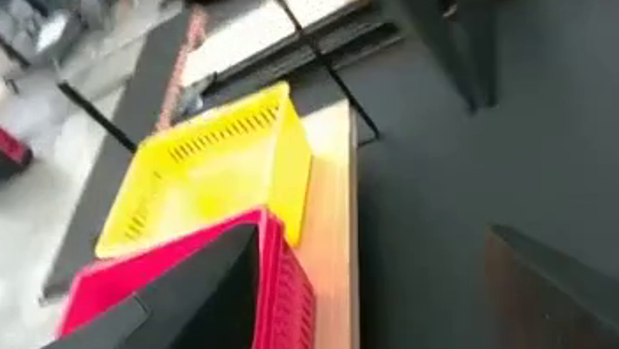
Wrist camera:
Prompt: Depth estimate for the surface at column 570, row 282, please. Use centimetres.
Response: ~7.8cm

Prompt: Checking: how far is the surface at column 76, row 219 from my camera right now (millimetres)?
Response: ~2614mm

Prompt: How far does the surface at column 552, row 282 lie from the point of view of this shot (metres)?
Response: ~0.079m

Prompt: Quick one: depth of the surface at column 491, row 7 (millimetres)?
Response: ~173mm

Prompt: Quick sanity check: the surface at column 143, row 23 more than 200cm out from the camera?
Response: Yes

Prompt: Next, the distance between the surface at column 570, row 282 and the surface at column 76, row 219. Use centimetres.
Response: ~276.6cm

